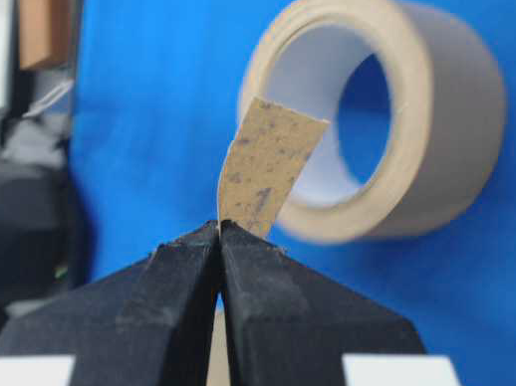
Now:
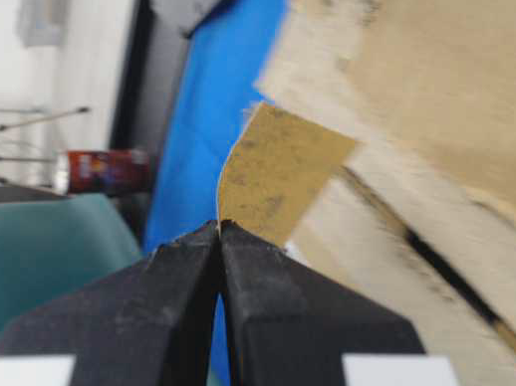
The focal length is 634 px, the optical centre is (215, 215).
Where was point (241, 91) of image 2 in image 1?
out of view
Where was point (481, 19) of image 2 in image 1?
out of view
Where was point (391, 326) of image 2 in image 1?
on the gripper
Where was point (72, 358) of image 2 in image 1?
on the gripper
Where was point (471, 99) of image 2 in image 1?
out of view
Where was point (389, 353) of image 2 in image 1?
on the gripper
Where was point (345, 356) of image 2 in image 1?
on the gripper
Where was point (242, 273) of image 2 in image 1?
on the gripper
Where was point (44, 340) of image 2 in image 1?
on the gripper
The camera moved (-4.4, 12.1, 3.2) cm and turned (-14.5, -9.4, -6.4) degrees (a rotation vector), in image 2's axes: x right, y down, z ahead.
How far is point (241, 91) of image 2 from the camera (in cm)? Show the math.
Same point in image 1: out of view, so can't triangulate
Depth ~ 57.4 cm
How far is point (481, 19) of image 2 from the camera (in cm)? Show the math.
Same point in image 1: out of view, so can't triangulate
Depth ~ 17.8 cm
